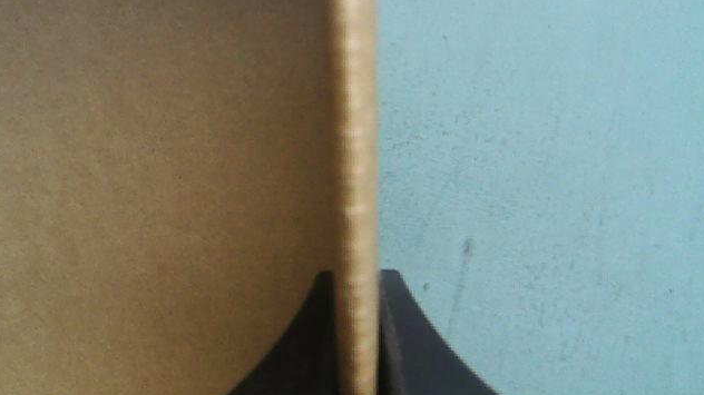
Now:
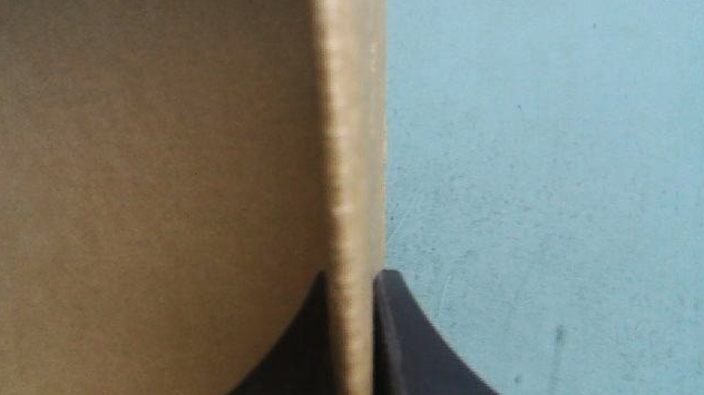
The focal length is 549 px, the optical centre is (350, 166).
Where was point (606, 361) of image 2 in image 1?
[510, 271]
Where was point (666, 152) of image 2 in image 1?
[584, 80]
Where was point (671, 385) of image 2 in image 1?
[570, 294]
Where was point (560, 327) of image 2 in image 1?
[469, 241]
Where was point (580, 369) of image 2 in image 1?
[485, 278]
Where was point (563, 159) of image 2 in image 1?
[483, 87]
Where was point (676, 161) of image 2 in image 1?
[593, 88]
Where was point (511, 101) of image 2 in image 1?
[437, 31]
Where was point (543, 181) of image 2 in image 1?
[462, 108]
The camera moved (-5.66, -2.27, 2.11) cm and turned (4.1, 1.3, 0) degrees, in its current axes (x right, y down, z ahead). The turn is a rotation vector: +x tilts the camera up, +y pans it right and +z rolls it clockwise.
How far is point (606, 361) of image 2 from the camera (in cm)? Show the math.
Match in image 1: (510, 271)
Lens distortion: small
Corrected for the turn = (510, 271) rotated by (-4.1, -1.3, 0) degrees = (499, 312)
Shift in x = 499 − 606 = -107 px
Pixels from centre = 499 − 350 = 149 px
Depth = (focal length × move right − pixels from centre × move ahead) ÷ shift = (549 × (-5.66) − 149 × 2.11) ÷ (-107) = (-3107.34 − 314.39) ÷ (-107) = -3421.73 ÷ (-107) = 32.0 cm
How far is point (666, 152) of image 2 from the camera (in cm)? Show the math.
Match in image 1: (584, 80)
Lens distortion: small
Corrected for the turn = (584, 80) rotated by (-4.1, -1.3, 0) degrees = (568, 120)
Shift in x = 568 − 666 = -98 px
Pixels from centre = 568 − 350 = 218 px
Depth = (focal length × move right − pixels from centre × move ahead) ÷ shift = (549 × (-5.66) − 218 × 2.11) ÷ (-98) = (-3107.34 − 459.98) ÷ (-98) = -3567.32 ÷ (-98) = 36.4 cm
